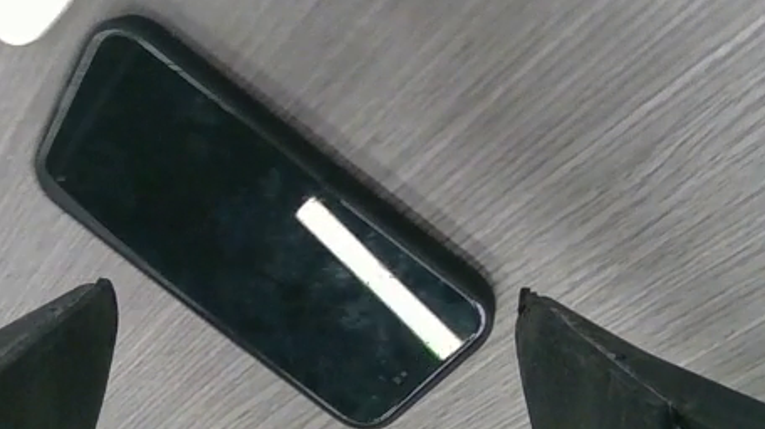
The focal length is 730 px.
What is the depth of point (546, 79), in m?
0.192
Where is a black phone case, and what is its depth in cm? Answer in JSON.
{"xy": [364, 196], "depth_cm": 21.7}
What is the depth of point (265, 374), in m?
0.273
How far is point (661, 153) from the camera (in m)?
0.192
